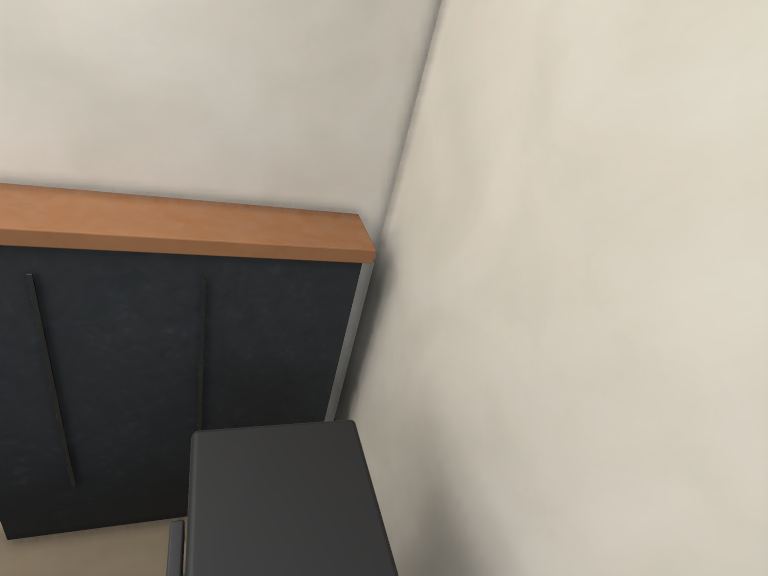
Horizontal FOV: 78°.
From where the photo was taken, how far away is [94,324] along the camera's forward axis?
107.6 cm

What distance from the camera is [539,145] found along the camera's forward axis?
2.351ft

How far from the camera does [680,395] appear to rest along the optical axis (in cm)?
49.4

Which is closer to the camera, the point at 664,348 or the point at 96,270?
the point at 664,348

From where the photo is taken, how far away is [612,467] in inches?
22.57

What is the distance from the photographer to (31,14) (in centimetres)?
86.3

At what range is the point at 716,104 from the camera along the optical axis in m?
0.47

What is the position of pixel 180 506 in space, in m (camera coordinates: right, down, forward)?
(-0.667, 0.717, 1.553)

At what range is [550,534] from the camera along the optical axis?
670 mm

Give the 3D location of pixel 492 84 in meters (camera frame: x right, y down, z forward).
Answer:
(0.193, -0.361, 0.841)

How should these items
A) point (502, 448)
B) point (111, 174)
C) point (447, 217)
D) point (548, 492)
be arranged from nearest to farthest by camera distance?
point (548, 492) → point (502, 448) → point (447, 217) → point (111, 174)

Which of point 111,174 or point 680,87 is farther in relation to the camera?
point 111,174

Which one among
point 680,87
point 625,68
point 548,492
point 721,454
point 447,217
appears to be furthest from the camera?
point 447,217

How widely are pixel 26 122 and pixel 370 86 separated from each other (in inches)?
28.31

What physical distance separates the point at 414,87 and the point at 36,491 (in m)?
1.50

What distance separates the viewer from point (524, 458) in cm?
72.9

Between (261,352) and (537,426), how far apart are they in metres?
0.79

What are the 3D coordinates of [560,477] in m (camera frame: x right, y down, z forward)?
(0.244, 0.262, 0.655)

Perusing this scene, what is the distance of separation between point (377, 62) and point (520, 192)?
53.4cm

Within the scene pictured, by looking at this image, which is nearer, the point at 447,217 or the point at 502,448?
the point at 502,448

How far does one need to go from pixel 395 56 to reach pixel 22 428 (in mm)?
1290

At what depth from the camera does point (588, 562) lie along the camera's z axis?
0.60 meters

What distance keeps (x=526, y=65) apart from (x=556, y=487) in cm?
63.8
